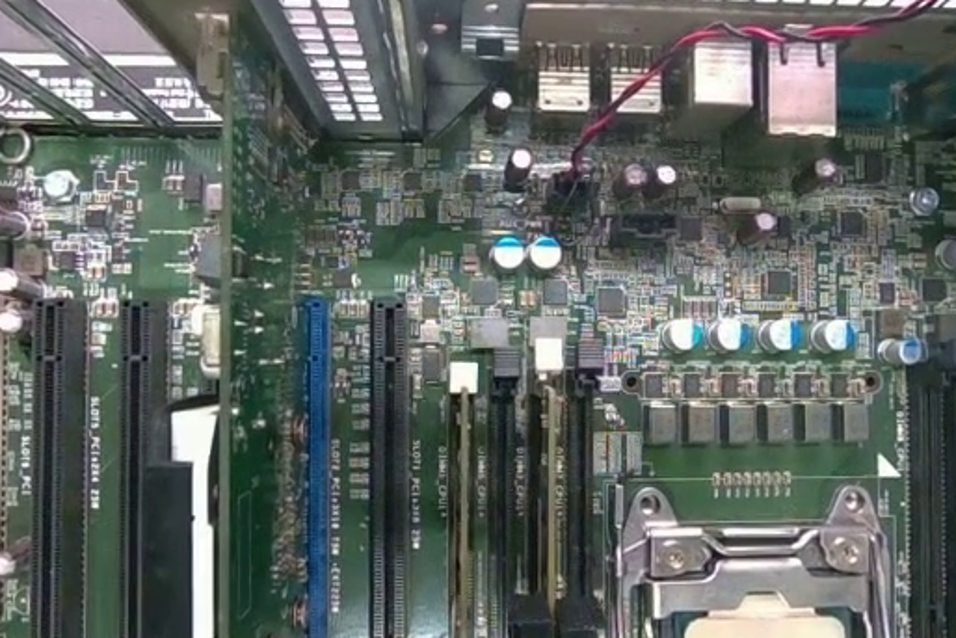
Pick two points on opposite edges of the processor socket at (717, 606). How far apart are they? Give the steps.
Physical span ≈ 7.4 cm
Edge pixels: (610, 605), (891, 608)
Span in the image = √((891 − 610)² + (608 − 605)²) = 281 px
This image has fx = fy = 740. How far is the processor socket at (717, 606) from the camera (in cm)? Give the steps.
Depth = focal length × physical span ÷ span in the image = 740 × 7.4 ÷ 281 = 19.5 cm
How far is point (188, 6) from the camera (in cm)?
12.0
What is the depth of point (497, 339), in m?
0.188
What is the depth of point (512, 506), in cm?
19.0
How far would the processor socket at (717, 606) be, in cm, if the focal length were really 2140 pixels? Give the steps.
Depth = focal length × physical span ÷ span in the image = 2140 × 7.4 ÷ 281 = 56.4 cm
